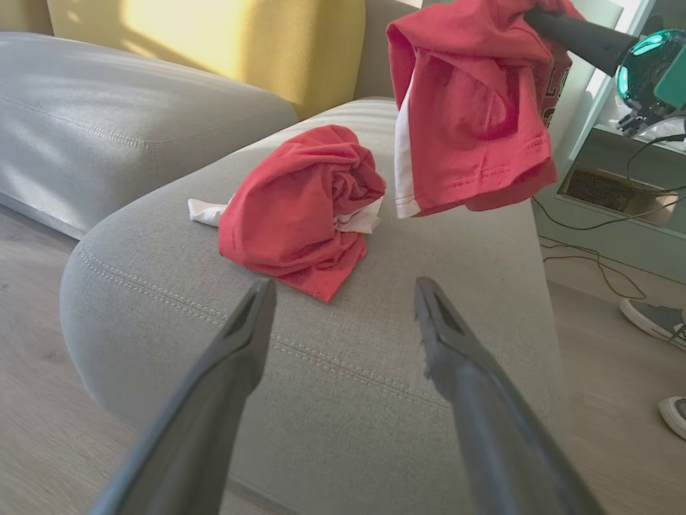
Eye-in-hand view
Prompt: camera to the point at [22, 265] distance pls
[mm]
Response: 776 millimeters

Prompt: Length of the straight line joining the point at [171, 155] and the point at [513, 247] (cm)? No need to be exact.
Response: 59 centimeters

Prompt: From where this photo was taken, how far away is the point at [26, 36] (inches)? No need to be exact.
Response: 41 inches

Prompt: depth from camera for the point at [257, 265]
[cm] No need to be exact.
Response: 32 centimeters

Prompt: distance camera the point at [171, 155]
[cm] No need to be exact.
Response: 64 centimeters

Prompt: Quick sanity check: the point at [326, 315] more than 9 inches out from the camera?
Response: yes

